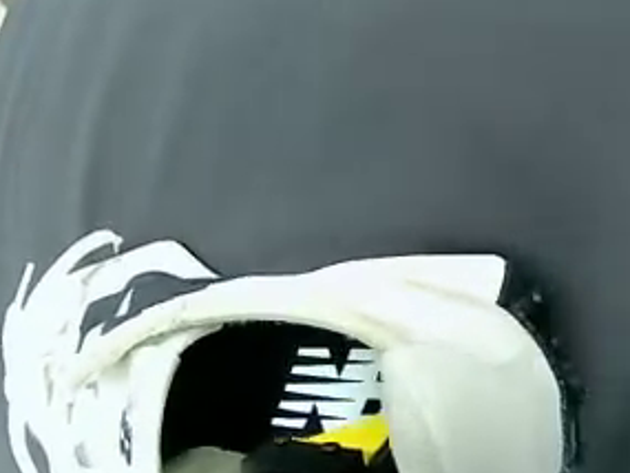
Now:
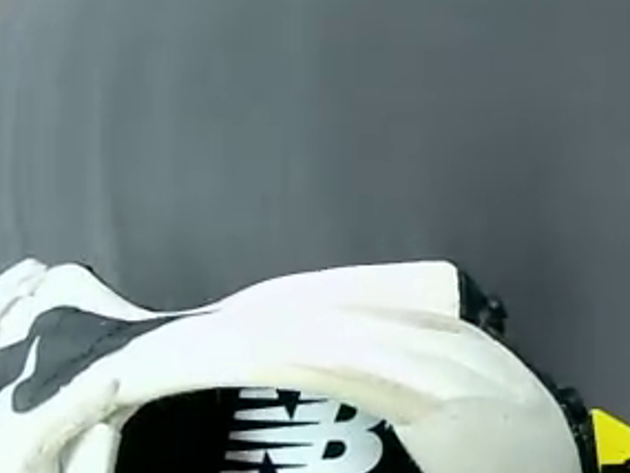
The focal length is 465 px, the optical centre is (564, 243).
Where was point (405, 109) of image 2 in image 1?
[417, 179]
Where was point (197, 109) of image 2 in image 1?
[191, 115]
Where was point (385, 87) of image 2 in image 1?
[399, 147]
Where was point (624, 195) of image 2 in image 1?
out of view
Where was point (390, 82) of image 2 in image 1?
[405, 143]
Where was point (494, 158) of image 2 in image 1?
[509, 261]
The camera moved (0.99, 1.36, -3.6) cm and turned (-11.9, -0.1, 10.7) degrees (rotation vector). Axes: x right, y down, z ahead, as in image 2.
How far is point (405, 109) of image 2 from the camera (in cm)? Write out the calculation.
In image 1: (417, 179)
Lens distortion: too large to triangulate
Depth ~ 20.3 cm
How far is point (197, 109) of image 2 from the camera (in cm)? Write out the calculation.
In image 1: (191, 115)
Lens distortion: too large to triangulate
Depth ~ 18.6 cm
